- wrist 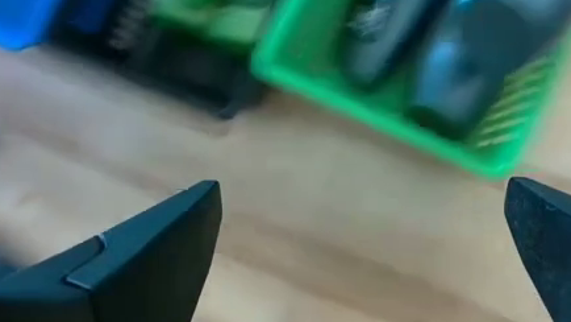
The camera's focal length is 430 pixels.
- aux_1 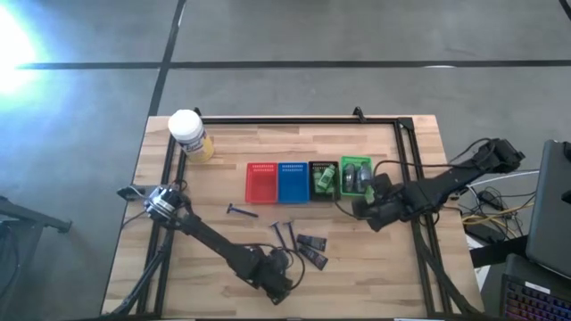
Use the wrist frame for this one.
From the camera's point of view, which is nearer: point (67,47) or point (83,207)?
point (67,47)
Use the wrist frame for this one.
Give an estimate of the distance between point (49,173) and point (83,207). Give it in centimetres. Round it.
3
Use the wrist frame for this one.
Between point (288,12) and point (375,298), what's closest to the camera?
point (288,12)
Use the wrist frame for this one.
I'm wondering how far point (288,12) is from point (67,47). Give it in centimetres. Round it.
12
